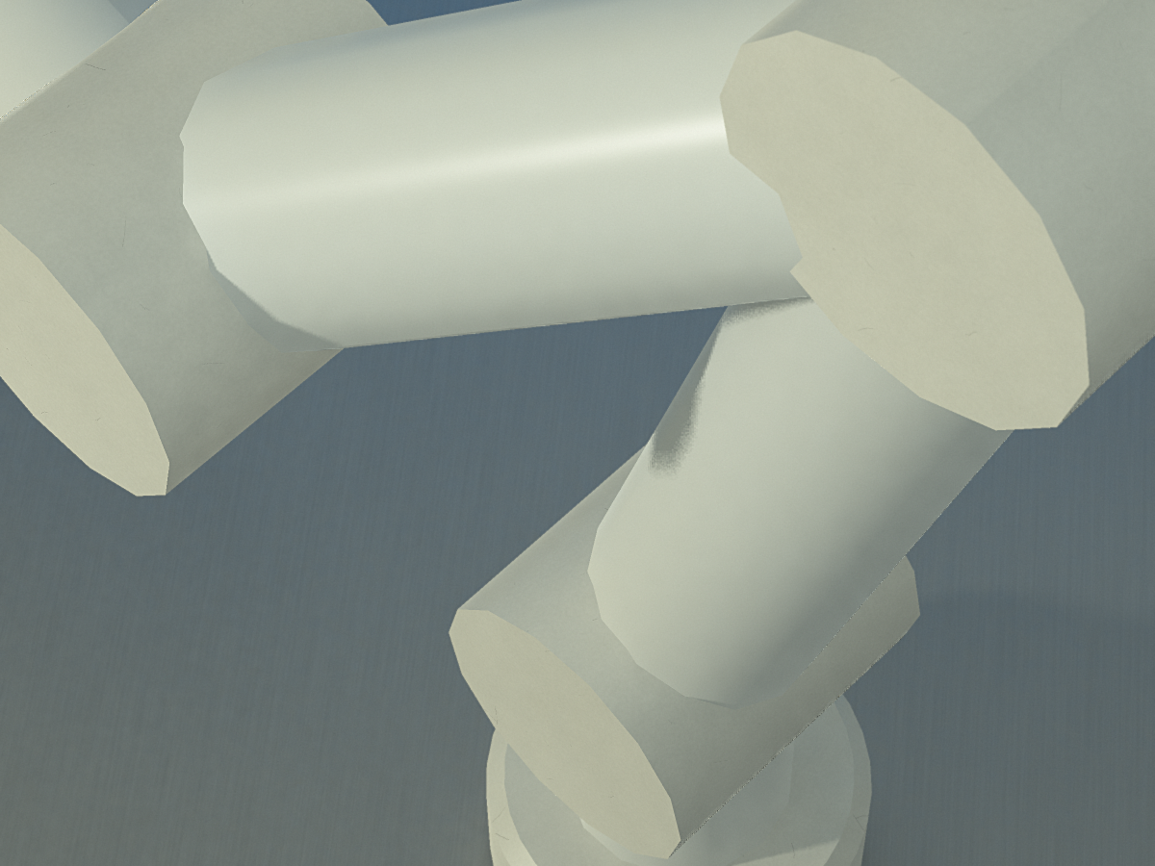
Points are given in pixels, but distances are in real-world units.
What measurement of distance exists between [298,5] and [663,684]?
163 millimetres

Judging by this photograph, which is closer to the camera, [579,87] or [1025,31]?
[1025,31]

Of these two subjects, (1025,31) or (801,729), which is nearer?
(1025,31)

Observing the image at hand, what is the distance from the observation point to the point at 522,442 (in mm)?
813

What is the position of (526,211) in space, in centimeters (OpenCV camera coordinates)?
(-0.7, -3.1, 47.9)

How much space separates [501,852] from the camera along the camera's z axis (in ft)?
2.373

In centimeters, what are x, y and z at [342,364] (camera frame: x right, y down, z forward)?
(-5.7, -1.7, 82.5)

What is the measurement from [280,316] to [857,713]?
0.946 ft

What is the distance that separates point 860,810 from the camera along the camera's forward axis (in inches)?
28.54

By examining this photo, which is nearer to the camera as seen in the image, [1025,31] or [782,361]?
[1025,31]

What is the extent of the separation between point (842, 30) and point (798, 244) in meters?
0.046

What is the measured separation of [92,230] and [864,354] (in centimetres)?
12.0

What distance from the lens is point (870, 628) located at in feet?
2.166

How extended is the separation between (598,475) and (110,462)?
26.7 centimetres

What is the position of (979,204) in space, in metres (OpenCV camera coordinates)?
(0.049, -0.028, 0.415)

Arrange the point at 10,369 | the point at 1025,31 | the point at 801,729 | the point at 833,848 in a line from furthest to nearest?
the point at 833,848 → the point at 801,729 → the point at 10,369 → the point at 1025,31

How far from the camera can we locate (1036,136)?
0.408 metres

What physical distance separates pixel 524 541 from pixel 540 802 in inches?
3.61

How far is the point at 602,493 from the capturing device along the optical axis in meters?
0.666

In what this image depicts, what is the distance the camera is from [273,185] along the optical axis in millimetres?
507

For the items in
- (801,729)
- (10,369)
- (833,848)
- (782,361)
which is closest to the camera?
(782,361)

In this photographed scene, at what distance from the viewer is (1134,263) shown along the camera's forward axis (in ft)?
1.365

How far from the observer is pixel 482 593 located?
65.7 centimetres
